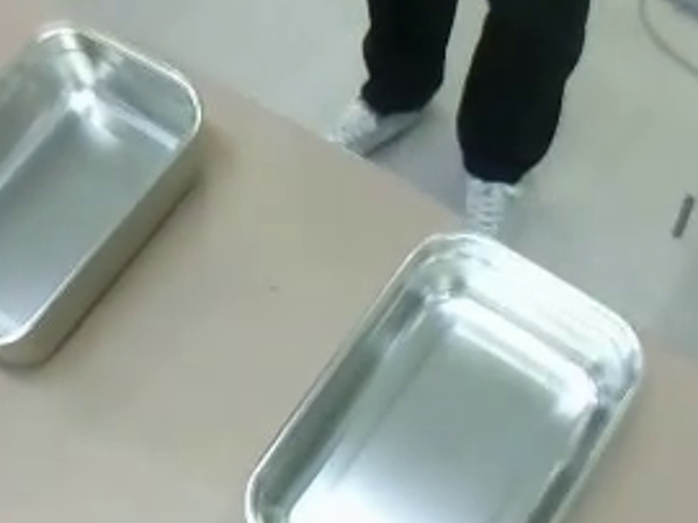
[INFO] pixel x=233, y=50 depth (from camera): 68.6 inches.
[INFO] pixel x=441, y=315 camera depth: 19.6 inches.
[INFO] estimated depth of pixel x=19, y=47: 23.2 inches.
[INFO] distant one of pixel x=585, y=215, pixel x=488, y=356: Pixel x=585, y=215.
